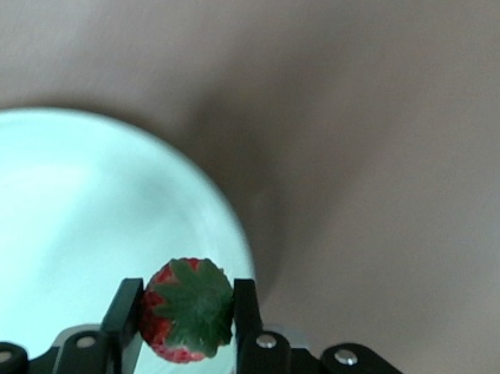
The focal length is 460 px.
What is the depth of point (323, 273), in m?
0.26
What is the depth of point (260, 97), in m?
0.23
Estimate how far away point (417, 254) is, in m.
0.26
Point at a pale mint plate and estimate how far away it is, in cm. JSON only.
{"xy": [2, 230], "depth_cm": 22.9}
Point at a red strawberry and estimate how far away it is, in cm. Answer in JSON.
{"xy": [186, 303], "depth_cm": 13.9}
